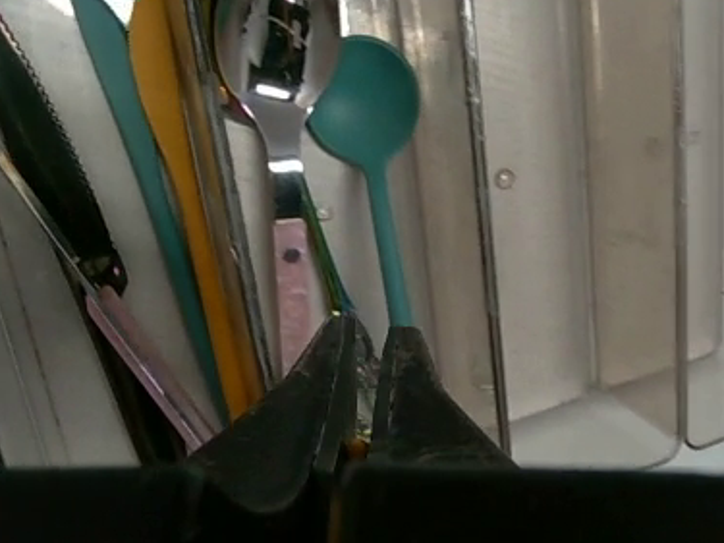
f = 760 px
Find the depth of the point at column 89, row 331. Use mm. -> Roughly 269 mm from the viewpoint.
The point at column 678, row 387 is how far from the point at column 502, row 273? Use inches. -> I get 3.3 in.
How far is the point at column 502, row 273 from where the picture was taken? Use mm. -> About 323 mm.
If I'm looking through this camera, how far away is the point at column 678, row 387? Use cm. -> About 29.2 cm.
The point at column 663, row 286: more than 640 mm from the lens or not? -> No
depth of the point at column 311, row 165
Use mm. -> 284 mm, roughly.
